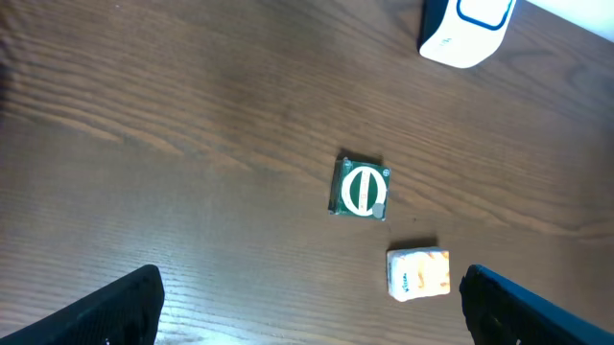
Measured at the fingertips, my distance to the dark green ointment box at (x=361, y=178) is 272 mm.
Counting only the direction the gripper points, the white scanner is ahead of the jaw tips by 332 mm.
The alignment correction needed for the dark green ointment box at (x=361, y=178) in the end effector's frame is 59 mm right and 91 mm down.
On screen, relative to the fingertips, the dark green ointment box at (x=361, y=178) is higher.
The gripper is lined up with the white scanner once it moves 180 mm right and 71 mm up.
